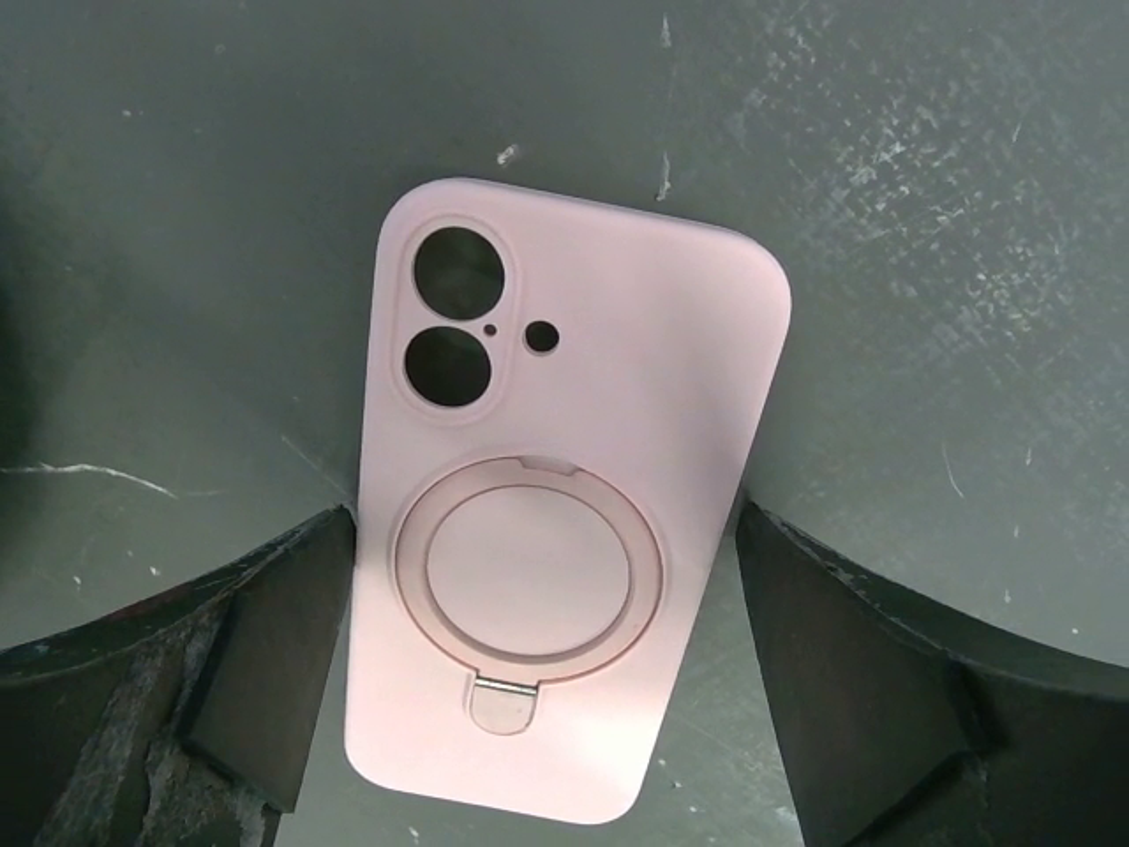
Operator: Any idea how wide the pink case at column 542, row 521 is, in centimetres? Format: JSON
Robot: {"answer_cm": 7.5}
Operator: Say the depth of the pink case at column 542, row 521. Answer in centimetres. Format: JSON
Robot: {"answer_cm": 14.2}
